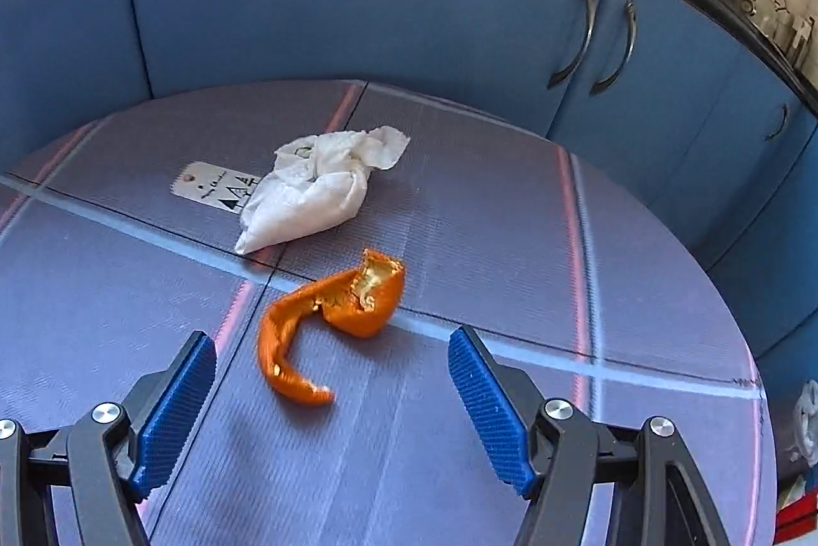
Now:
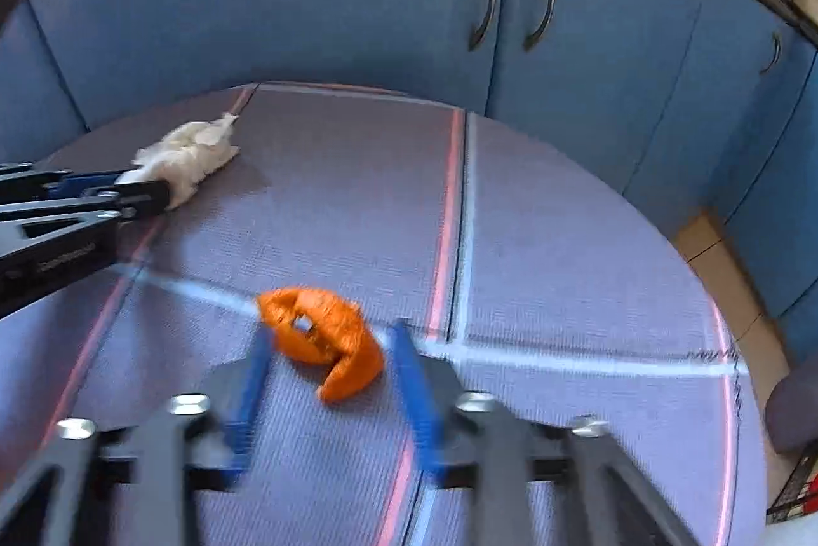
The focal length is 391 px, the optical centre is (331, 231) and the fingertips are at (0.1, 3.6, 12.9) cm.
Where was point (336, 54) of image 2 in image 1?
[423, 65]
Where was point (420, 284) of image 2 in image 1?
[563, 308]
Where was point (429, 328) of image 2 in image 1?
[577, 351]
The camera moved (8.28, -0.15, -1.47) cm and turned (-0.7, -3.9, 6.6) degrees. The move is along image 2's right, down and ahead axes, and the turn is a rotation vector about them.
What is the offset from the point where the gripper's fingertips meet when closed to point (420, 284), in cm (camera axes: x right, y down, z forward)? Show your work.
In image 1: (563, 308)
Lens distortion: too large to triangulate
Depth ~ 16.3 cm
Right of the camera = (x - centre x) * depth / focal length = (420 - 331) * 16.3 / 391 = 3.7 cm
Down from the camera = (y - centre y) * depth / focal length = (284 - 231) * 16.3 / 391 = 2.2 cm
Offset = (right, down, depth) - fingertips = (3.7, 2.2, 16.3) - (0.1, 3.6, 12.9) = (3.6, -1.4, 3.4) cm
Would closing now pinch that exact spot? no
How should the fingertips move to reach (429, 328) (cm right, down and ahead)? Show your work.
In image 1: (577, 351)
Lens distortion: too large to triangulate
Depth ~ 15.0 cm
Right of the camera ~ 3.9 cm
Down from the camera ~ 3.9 cm
Offset = (right, down, depth) - fingertips = (3.9, 3.9, 15.0) - (0.1, 3.6, 12.9) = (3.8, 0.3, 2.1) cm
Would closing now pinch that exact spot? no
